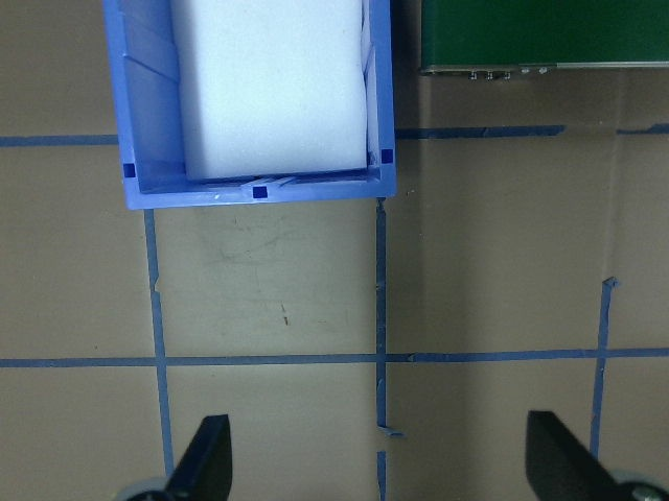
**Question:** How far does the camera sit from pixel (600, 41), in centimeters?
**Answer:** 40.0 centimeters

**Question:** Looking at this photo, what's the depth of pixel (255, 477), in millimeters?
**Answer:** 554 millimeters

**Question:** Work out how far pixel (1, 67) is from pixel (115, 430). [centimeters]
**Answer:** 40.0 centimeters

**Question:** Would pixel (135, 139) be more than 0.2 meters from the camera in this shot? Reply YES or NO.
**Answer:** YES

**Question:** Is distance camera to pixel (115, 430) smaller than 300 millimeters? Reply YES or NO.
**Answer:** NO

